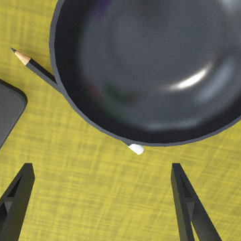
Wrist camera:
[request] How far is the spot at pixel column 113, row 149 from me, looking through this camera?
[reply] 28.5 cm.
[request] What's the camera's distance to the bowl seen at column 167, row 63?
[reply] 23.3 cm.
[request] Which is at less depth: the spot at pixel column 166, row 169 or the spot at pixel column 4, row 53?
[reply] The spot at pixel column 4, row 53.
[request] Looking at this photo, what's the depth of the spot at pixel column 87, row 227?
[reply] 35.0 cm.
[request] Is the spot at pixel column 132, row 8 nearer to the point the photo was taken from than the spot at pixel column 154, row 205? Answer yes or no.
[reply] Yes.
[request] How far does the camera sit from the spot at pixel column 136, row 24?
[reply] 21.7 cm.
[request] what's the real distance the bowl seen at column 167, row 63 to the spot at pixel column 154, row 205
[reply] 15.4 cm.
